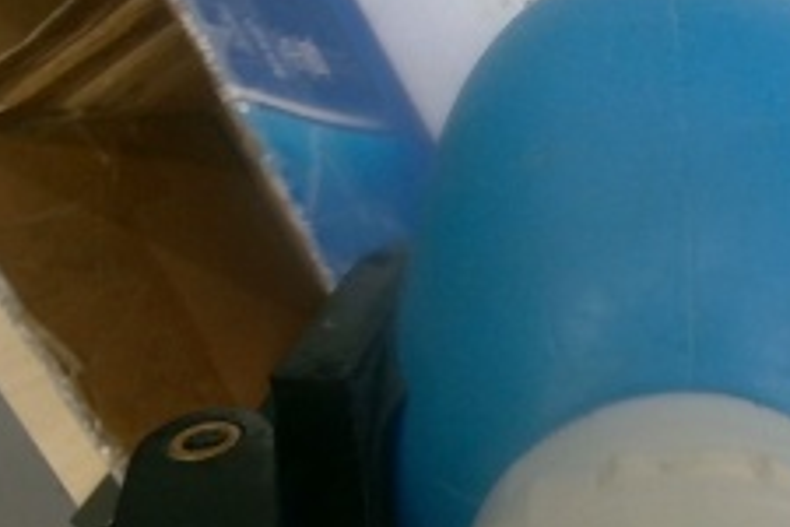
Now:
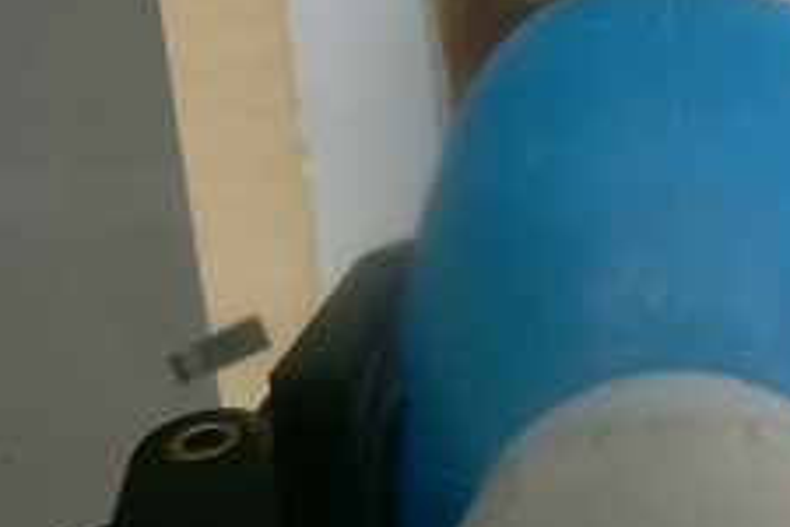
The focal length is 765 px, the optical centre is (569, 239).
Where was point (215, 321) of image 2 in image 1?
[76, 493]
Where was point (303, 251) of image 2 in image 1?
hidden
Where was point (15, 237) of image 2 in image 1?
[11, 466]
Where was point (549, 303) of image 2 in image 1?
moved
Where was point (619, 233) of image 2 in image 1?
moved
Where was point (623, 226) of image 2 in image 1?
moved
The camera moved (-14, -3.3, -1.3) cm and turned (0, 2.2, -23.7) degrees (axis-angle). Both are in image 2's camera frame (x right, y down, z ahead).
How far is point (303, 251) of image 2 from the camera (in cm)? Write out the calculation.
In image 1: hidden, so can't triangulate
Depth ≈ 44.1 cm
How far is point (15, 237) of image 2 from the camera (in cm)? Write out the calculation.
In image 1: (11, 466)
Lens distortion: small
Without the rotation = (11, 466) rotated by (0, -2.2, 23.7) degrees = (-81, 216)
Disparity in x = -81 - 15 = -96 px
Pixels from centre = -81 - 569 = -650 px
Depth = (focal length · move right - pixels from centre · move ahead) / disparity = (765 · (-14) - (-650) · (-1.3)) / (-96) = (-10710 - 845) / (-96) = -11555 / (-96) = 120.4 cm
